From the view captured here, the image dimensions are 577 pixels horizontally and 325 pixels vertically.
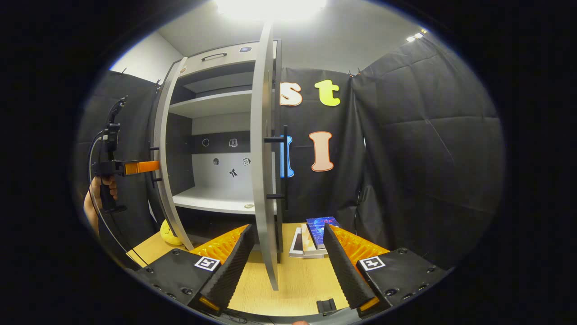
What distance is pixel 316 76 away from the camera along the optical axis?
2.954 feet

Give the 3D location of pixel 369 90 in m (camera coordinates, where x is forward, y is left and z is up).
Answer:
(0.685, -0.498, 0.526)

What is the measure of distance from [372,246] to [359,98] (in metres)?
1.030

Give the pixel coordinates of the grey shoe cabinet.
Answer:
(216, 63)

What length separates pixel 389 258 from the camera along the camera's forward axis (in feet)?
0.187

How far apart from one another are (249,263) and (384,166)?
2.835ft

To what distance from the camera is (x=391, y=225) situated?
1.972 feet

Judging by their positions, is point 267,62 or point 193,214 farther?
point 193,214

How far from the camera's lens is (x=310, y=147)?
0.920 m

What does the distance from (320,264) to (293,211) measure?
0.493m

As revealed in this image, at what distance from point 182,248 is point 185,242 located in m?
0.099

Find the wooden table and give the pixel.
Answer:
(297, 280)

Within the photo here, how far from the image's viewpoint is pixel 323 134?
915 millimetres

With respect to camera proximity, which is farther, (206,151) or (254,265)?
(206,151)

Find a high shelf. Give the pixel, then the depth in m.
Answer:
(212, 104), 0.451 m

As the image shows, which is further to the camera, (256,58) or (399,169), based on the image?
(399,169)

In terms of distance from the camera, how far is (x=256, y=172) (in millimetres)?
176

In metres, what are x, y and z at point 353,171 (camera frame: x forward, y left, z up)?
(0.886, -0.421, -0.044)

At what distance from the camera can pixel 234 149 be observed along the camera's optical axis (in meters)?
0.690

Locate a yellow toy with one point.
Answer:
[167, 232]

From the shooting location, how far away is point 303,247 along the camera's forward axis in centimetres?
53.4
